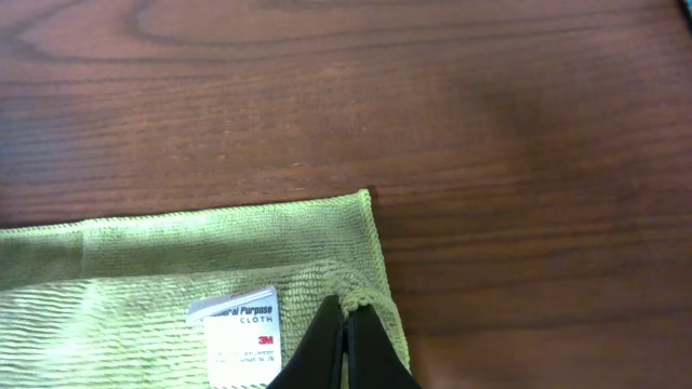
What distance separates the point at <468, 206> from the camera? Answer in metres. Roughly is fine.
0.16
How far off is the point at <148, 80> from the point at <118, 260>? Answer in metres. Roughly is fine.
0.11
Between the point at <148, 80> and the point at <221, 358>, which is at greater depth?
point at <148, 80>
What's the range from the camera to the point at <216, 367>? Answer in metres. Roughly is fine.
0.14
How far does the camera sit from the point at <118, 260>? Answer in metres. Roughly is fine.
0.17
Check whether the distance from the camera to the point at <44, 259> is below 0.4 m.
yes
